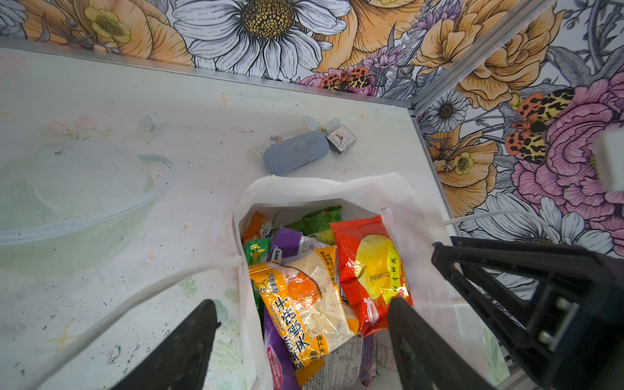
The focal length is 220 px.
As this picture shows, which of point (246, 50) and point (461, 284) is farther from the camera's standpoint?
point (246, 50)

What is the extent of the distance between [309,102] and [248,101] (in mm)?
159

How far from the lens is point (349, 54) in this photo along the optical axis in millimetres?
552

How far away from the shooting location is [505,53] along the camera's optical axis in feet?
1.839

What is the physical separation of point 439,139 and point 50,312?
942 millimetres

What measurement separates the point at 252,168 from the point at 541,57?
2.287 feet

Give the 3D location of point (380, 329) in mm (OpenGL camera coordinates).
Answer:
(66, -115, -190)

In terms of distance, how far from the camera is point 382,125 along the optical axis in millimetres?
651

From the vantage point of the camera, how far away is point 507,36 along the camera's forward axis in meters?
0.549

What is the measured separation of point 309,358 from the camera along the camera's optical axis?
0.175 meters

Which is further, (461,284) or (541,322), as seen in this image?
(461,284)

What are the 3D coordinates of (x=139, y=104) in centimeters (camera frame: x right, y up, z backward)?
(-30.8, 14.5, -41.0)

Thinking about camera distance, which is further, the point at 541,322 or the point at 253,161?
the point at 253,161

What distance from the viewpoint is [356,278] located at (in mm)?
196

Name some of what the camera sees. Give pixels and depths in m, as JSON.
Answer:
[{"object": "orange packet", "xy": [304, 296], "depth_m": 0.180}]

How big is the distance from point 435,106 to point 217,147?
70.8 cm

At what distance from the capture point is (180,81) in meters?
0.458

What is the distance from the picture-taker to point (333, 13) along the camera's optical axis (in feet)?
1.491
